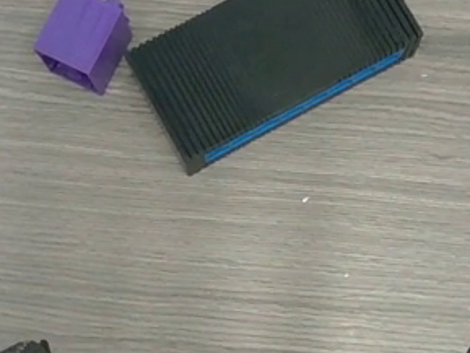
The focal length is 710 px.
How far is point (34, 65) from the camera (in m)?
0.377
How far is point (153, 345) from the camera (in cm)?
36.5
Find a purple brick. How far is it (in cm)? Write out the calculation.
Position in the image: (83, 39)
Edge pixels: (49, 17), (122, 54)
Size in the image = √((122 - 49)² + (54 - 17)²) = 82 px
Physical size ≈ 3.9 cm
Depth = focal length · physical size / size in the image = 710 · 3.9 / 82 = 33.8 cm
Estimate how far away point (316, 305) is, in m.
0.368
